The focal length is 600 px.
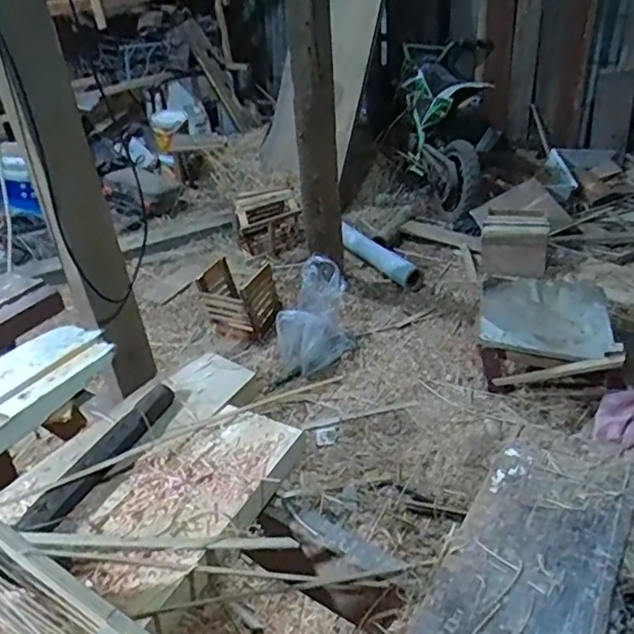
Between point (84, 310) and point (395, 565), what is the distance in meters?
0.973

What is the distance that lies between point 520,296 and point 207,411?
1.063 m

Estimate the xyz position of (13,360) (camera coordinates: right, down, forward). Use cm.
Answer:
(-42.5, 6.1, 83.6)

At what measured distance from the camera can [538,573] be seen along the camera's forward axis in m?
0.497

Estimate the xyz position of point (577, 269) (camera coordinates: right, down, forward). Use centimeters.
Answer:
(93.6, -17.1, 214.3)

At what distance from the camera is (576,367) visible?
4.641 ft

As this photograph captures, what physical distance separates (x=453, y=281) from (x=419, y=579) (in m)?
1.616

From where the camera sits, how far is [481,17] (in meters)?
2.351

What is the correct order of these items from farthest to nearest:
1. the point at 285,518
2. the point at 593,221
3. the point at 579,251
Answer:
the point at 593,221 > the point at 579,251 > the point at 285,518

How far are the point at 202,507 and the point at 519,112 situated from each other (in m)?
2.506

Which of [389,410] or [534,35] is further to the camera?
[534,35]

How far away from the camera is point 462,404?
152.2cm

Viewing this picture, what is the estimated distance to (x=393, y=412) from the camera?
153.6cm

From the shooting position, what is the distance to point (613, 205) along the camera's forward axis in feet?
8.415

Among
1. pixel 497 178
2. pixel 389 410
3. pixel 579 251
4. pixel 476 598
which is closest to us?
pixel 476 598

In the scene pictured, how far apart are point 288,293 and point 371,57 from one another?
1093 mm

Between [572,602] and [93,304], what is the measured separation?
1.094 metres

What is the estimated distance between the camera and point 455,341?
1781 millimetres

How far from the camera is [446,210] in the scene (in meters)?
2.449

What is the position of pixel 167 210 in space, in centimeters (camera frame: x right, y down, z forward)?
(-71.5, -50.7, 285.4)

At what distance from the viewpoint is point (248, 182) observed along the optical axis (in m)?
2.633

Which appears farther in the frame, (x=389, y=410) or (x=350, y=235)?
(x=350, y=235)

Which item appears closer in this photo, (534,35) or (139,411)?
(139,411)
